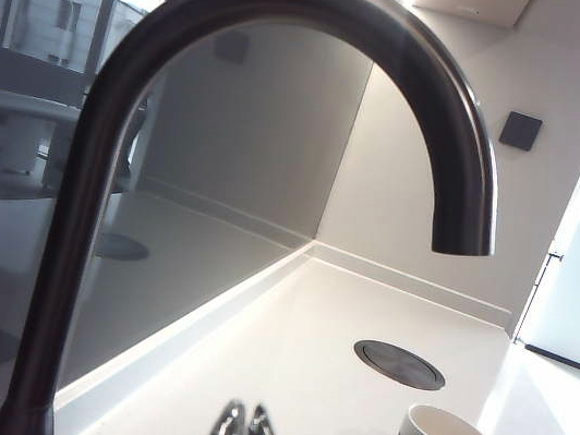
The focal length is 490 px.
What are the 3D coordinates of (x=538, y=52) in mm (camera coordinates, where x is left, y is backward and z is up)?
(-610, -1224, 405)

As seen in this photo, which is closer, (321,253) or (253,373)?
(253,373)

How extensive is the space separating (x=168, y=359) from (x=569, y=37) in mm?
1179

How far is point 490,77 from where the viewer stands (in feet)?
4.143

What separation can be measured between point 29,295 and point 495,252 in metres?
1.184

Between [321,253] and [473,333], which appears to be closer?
[473,333]

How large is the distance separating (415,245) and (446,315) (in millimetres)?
204

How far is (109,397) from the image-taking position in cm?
50.8

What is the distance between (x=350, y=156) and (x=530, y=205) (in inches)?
19.04

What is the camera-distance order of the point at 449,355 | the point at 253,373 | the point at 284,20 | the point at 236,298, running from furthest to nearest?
the point at 449,355 → the point at 236,298 → the point at 253,373 → the point at 284,20

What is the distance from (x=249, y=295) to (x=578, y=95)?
3.092 ft

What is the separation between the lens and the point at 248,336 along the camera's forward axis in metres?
0.805

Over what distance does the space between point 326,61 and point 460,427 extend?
2.224 ft

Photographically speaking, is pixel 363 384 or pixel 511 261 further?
pixel 511 261

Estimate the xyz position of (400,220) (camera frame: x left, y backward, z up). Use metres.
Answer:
(-0.307, -1.368, -0.009)

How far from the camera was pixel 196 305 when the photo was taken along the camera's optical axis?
28.43 inches

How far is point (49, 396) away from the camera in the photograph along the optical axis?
0.278m

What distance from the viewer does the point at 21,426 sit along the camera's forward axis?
0.898 ft

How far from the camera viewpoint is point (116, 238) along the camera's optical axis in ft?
1.552

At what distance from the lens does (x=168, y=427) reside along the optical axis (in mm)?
518

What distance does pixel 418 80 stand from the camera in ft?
0.648

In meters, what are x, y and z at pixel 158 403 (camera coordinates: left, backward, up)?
(0.146, -0.552, -0.208)

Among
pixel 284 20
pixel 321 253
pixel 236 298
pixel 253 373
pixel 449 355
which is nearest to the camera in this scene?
pixel 284 20
